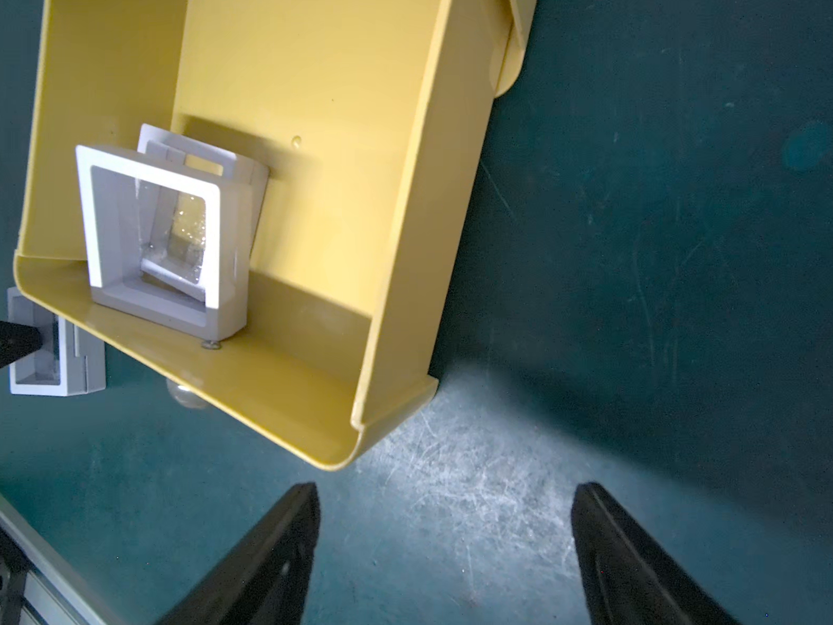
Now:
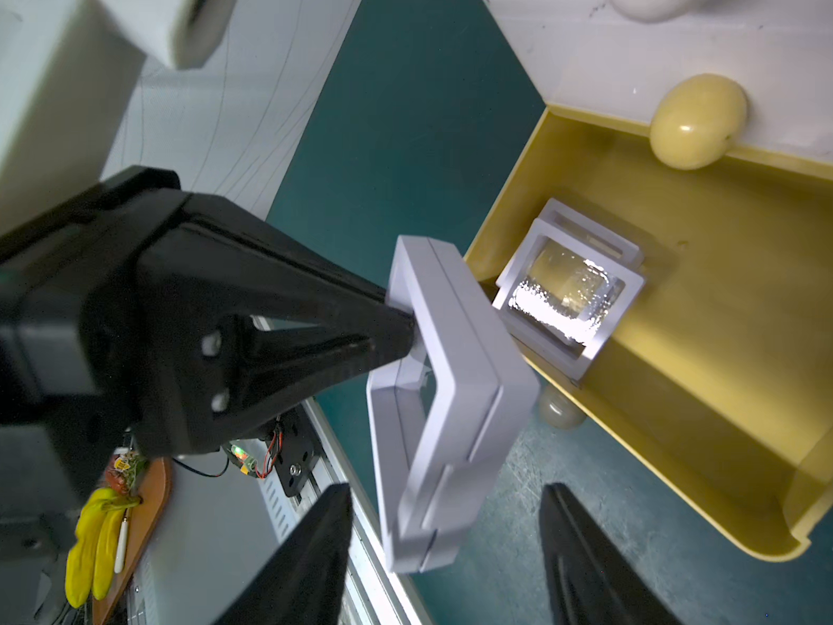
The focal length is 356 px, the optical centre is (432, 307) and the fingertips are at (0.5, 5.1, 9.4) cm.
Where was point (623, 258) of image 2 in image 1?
[224, 173]
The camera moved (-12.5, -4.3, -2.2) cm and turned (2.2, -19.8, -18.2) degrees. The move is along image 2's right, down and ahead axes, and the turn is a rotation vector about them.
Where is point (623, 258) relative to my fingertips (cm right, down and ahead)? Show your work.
Match in image 1: (224, 173)
Lens distortion: small
Corrected for the turn = (224, 173) rotated by (-2.2, 19.8, 18.2) degrees = (408, 168)
Disparity in x = 408 - 623 = -215 px
Pixels from centre = 408 - 432 = -24 px
Depth = (focal length × move right - pixels from centre × move ahead) / disparity = (356 × (-12.5) - (-24) × (-2.2)) / (-215) = (-4450 - 52.8) / (-215) = -4502.8 / (-215) = 20.9 cm
Right of the camera ≈ 11.2 cm
Down from the camera ≈ -2.7 cm
Offset = (right, down, depth) - fingertips = (11.2, -2.7, 20.9) - (0.5, 5.1, 9.4) = (10.7, -7.8, 11.5) cm
Would closing now pinch that exact spot? no
